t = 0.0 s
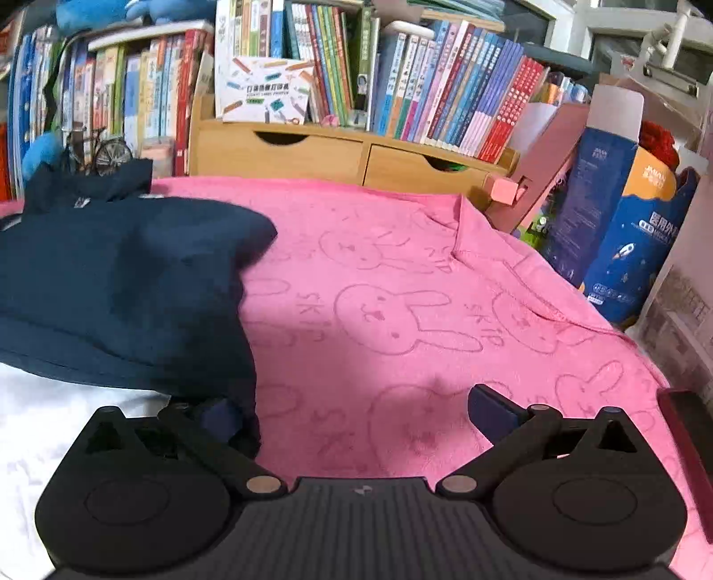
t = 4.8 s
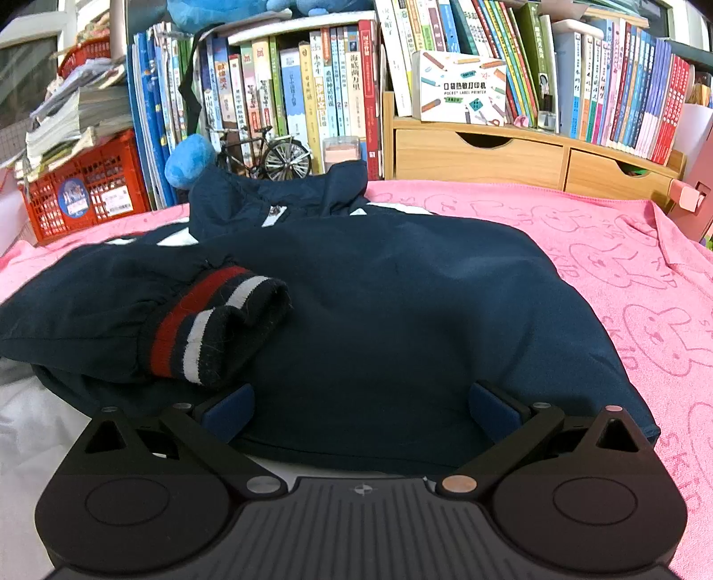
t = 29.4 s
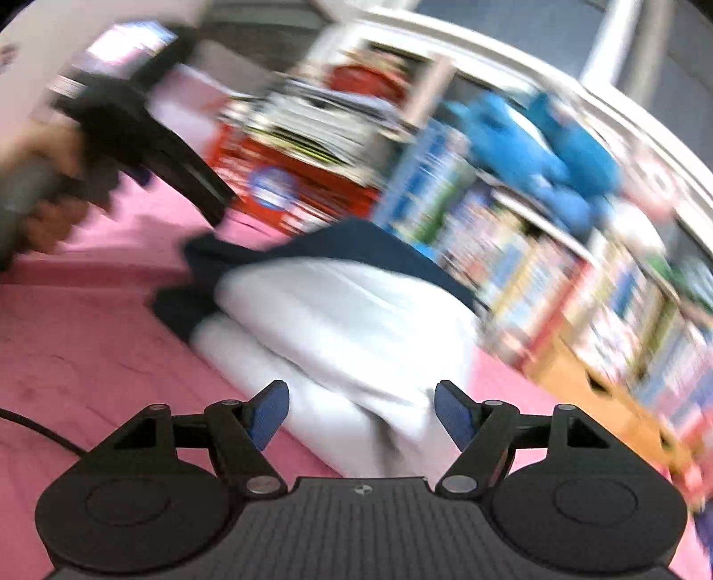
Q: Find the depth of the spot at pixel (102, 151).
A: approx. 13.2 centimetres
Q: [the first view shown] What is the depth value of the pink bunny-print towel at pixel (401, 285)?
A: approx. 27.5 centimetres
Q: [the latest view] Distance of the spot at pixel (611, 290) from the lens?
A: approx. 48.1 centimetres
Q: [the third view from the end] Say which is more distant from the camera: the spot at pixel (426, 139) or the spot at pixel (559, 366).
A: the spot at pixel (426, 139)
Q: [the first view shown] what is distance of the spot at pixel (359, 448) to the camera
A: approx. 14.9 centimetres
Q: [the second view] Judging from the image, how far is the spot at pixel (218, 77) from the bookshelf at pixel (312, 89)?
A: approx. 13.5 centimetres
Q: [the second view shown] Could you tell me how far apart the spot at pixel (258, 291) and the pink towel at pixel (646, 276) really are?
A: approx. 32.8 centimetres
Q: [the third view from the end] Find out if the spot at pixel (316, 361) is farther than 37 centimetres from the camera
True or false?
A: false
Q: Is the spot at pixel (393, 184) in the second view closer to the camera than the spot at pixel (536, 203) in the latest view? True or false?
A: true
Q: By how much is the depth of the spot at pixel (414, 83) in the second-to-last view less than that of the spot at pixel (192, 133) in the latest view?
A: 16.3 centimetres
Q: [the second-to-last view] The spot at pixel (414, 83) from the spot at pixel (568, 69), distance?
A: approx. 22.5 centimetres
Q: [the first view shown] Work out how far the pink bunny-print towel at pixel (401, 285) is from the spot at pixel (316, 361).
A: approx. 11.5 centimetres
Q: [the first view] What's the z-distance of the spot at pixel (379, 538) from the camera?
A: approx. 4.3 centimetres
